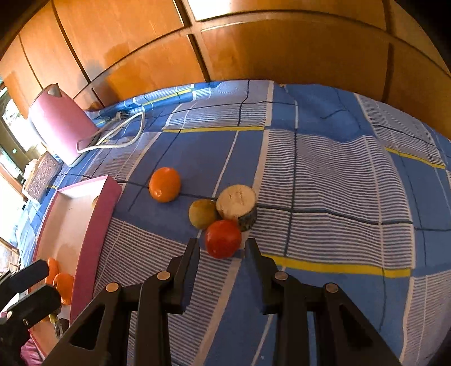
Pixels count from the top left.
Q: Looking at the picture, what's the actual width of the tomato at <223, 235> (millimeters)? Answer in JSON.
A: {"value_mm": 27}
Q: From the camera, how far is the tomato at <223, 235> (millimeters)? Answer in JSON.
A: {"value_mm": 124}
